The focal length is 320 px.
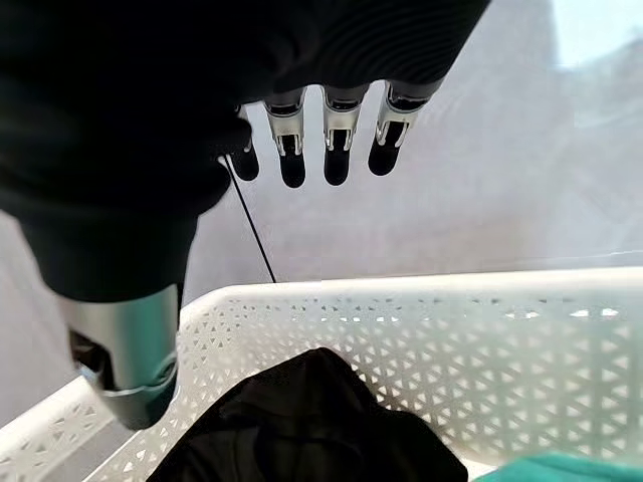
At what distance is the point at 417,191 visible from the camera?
382mm

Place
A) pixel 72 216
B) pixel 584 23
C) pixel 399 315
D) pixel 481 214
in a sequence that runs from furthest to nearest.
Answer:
1. pixel 481 214
2. pixel 584 23
3. pixel 399 315
4. pixel 72 216

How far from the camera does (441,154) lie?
0.357m

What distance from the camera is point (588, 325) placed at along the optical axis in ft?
0.552

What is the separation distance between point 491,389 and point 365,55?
211 mm

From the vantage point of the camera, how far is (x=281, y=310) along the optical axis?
0.853 feet

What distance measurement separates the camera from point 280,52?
0.173ft

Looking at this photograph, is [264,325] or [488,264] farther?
[488,264]

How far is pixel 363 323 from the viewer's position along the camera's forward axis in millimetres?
226

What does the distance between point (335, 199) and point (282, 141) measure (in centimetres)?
29.5

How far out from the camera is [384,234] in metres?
0.419

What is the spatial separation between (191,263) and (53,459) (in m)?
0.441

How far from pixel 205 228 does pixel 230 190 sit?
94 millimetres

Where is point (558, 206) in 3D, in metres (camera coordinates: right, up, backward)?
(0.260, 0.050, -0.327)

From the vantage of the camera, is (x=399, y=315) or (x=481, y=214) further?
(x=481, y=214)

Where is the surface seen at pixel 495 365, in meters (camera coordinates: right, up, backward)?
(0.116, -0.067, -0.194)

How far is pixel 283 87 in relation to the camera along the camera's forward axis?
75 mm

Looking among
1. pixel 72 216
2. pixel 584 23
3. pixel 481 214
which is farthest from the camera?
pixel 481 214

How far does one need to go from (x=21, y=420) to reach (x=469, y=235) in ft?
1.376

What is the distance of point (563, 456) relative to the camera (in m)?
0.184

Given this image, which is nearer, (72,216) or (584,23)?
(72,216)

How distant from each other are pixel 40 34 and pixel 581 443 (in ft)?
0.910

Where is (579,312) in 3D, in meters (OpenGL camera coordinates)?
(0.145, -0.030, -0.168)
